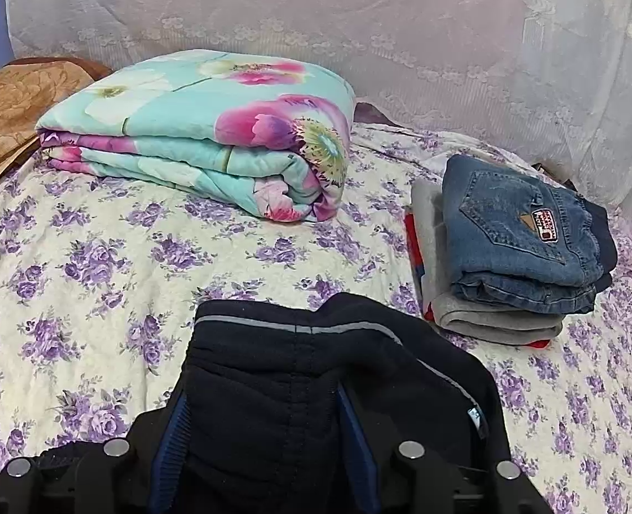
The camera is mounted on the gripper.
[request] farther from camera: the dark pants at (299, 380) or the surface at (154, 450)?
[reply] the dark pants at (299, 380)
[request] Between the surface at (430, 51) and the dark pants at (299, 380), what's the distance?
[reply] 0.755 m
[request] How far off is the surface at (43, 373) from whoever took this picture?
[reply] 0.186 m
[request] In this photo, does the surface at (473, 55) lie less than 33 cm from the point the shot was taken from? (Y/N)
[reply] N
